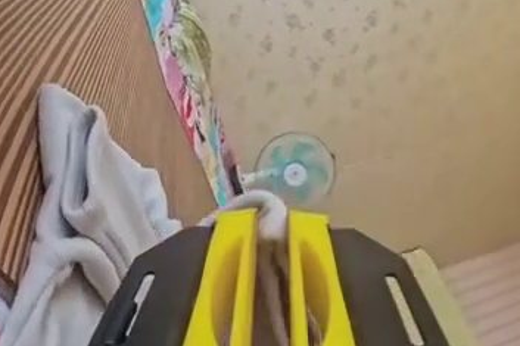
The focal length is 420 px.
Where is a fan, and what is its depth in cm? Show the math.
Location: (299, 170)
Opposite edges: (259, 155), (333, 182)
Size in pixels = sqrt((333 - 259)^2 + (182 - 155)^2) = 79 px
Actual size: about 36.3 cm
Distance from the camera = focal length * actual size / size in pixels = 420 * 36.3 / 79 = 193.0 cm
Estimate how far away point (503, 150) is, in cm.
244.0
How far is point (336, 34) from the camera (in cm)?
176.0
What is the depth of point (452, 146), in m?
2.343
